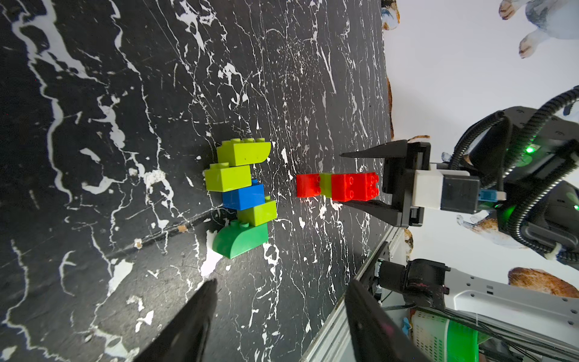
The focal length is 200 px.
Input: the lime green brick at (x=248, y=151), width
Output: 2.2 centimetres
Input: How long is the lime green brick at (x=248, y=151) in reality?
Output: 5.2 centimetres
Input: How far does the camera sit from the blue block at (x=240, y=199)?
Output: 18.5 centimetres
